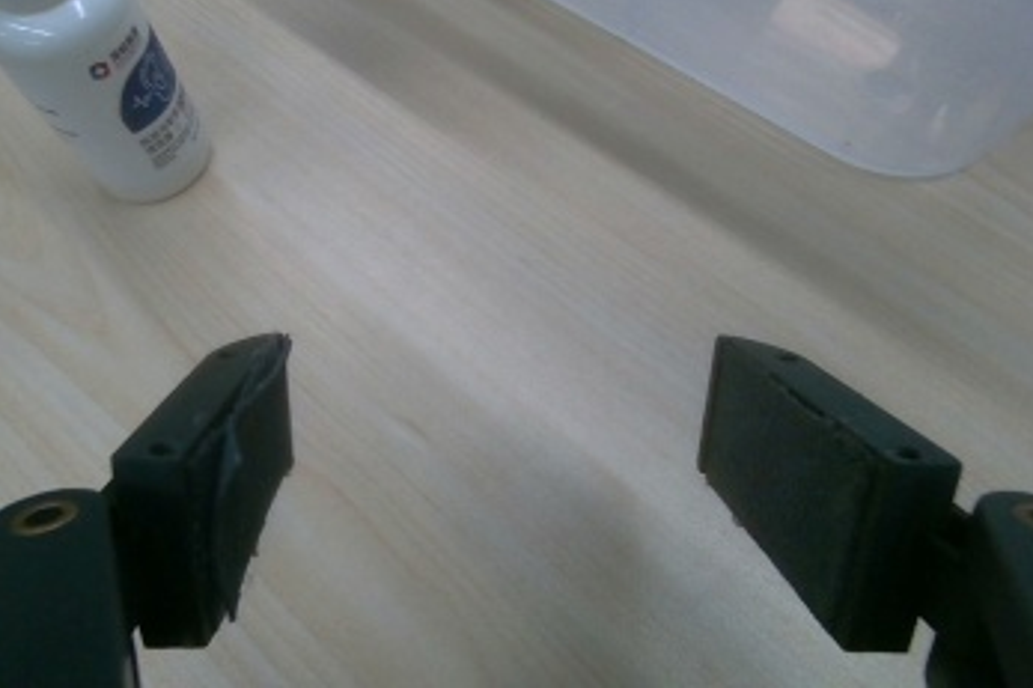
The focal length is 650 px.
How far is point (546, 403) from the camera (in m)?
0.143
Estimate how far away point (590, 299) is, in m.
0.152
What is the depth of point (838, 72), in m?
0.174
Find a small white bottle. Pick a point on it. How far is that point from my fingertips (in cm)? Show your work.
Where the fingertips would meet: at (487, 368), depth ≈ 11.2 cm
Small white bottle: at (66, 37), depth ≈ 12.5 cm
Ahead = object depth − fingertip depth = 12.5 − 11.2 = 1.3 cm
Right of the fingertips ≈ -8.1 cm
Down from the fingertips ≈ -6.4 cm
Straight-line distance = √(ahead² + right² + down²) = √(1.3² + (-8.1)² + (-6.4)²) = 10.4 cm
